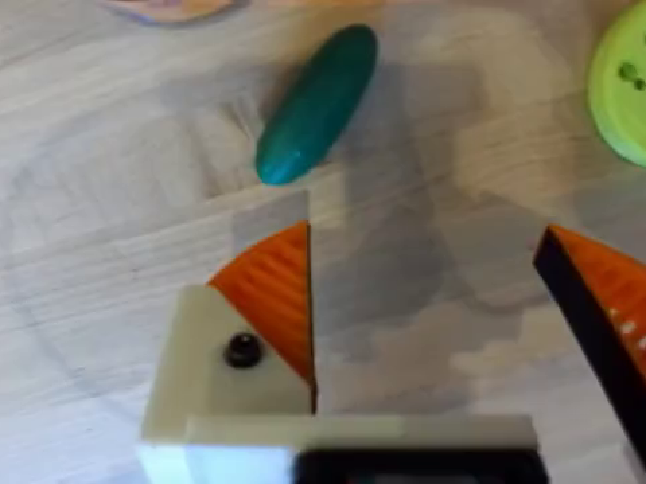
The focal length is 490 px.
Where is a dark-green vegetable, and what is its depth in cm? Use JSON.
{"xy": [316, 102], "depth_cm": 24.3}
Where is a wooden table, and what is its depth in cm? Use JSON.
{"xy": [42, 229], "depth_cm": 27.1}
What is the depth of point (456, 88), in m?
0.268
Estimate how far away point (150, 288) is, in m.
0.274
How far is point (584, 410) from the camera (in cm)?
28.0
